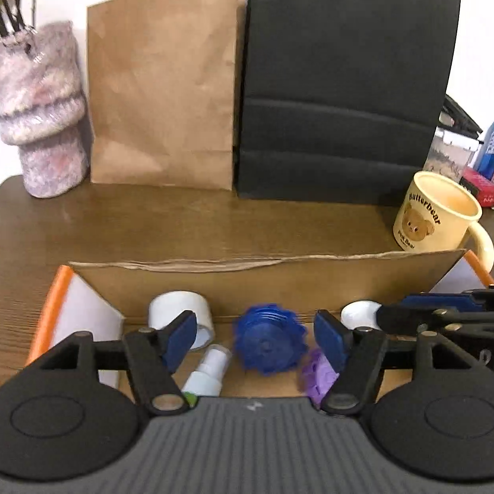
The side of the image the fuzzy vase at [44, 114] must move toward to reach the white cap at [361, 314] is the right.
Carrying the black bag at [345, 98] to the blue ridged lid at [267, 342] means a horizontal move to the left in the frame.
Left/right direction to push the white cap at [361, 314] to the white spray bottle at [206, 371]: left.
